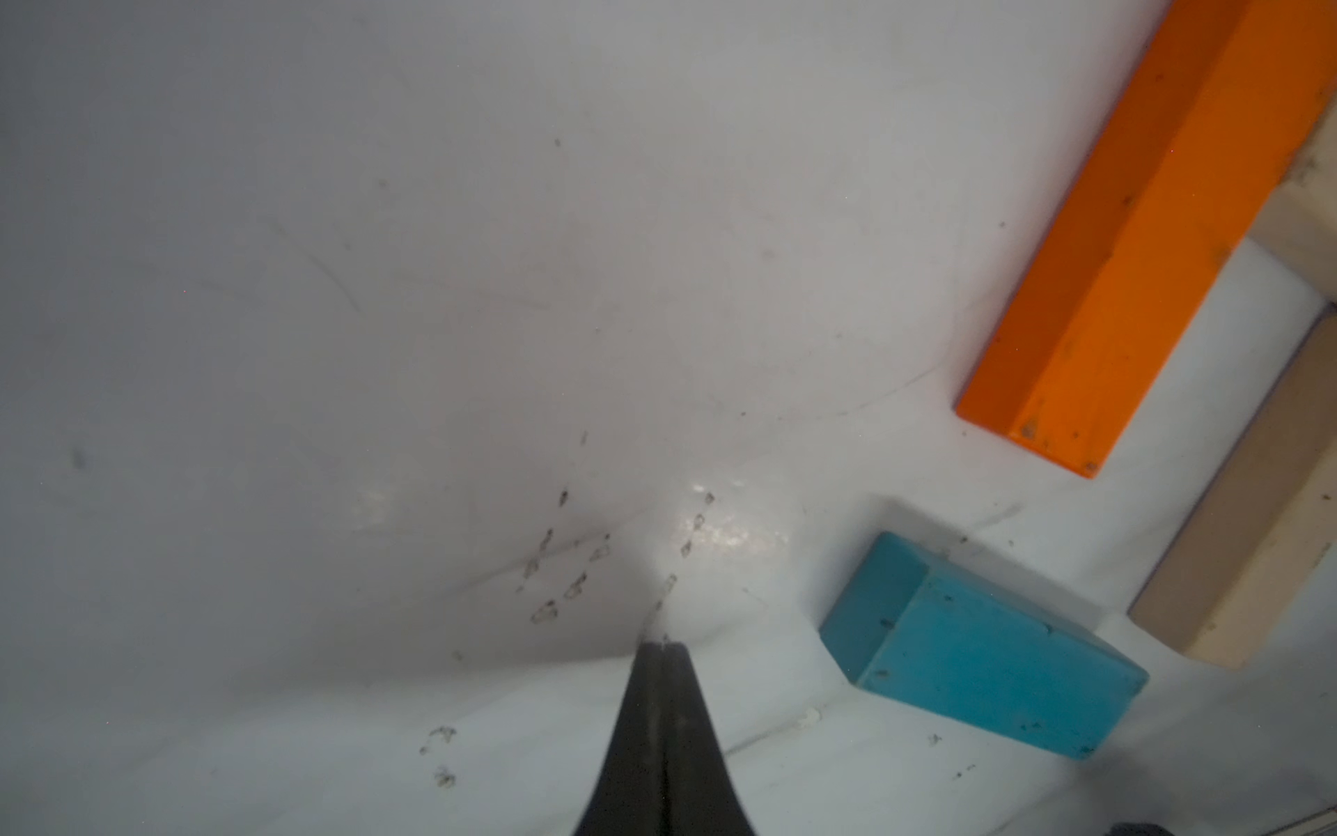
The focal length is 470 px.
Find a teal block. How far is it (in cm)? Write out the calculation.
Pixel: (935, 639)
Edges: (952, 717), (1013, 595)
Size in pixels = √((1013 - 952)² + (717 - 595)²) = 136 px
Physical size ≈ 3.0 cm
Distance from the camera = focal length · physical size / size in pixels = 470 · 3.0 / 136 = 10.4 cm
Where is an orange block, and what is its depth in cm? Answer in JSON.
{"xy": [1181, 181], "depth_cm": 8.0}
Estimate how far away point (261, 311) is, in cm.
6.9
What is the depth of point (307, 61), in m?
0.061
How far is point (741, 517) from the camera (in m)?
0.097
